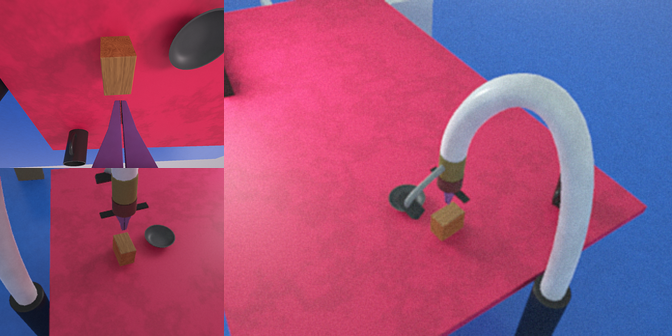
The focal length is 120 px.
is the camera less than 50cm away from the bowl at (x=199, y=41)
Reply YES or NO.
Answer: YES.
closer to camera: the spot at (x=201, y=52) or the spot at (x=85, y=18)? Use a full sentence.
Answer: Of the spot at (x=85, y=18) and the spot at (x=201, y=52), the one nearer the lens is the spot at (x=85, y=18).
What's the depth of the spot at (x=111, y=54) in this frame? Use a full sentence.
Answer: As far as I can tell, the spot at (x=111, y=54) is 15.6cm from the camera.
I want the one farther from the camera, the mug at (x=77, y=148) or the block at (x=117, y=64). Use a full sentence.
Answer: For the mug at (x=77, y=148) versus the block at (x=117, y=64), the deeper object is the mug.
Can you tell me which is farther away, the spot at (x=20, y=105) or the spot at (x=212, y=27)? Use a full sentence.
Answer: Checking the spot at (x=20, y=105) against the spot at (x=212, y=27), the farther from the camera turns out to be the spot at (x=20, y=105).
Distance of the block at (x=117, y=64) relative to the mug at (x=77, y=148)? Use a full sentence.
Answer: A straight line from the mug at (x=77, y=148) to the block at (x=117, y=64) would be 34.8cm long.
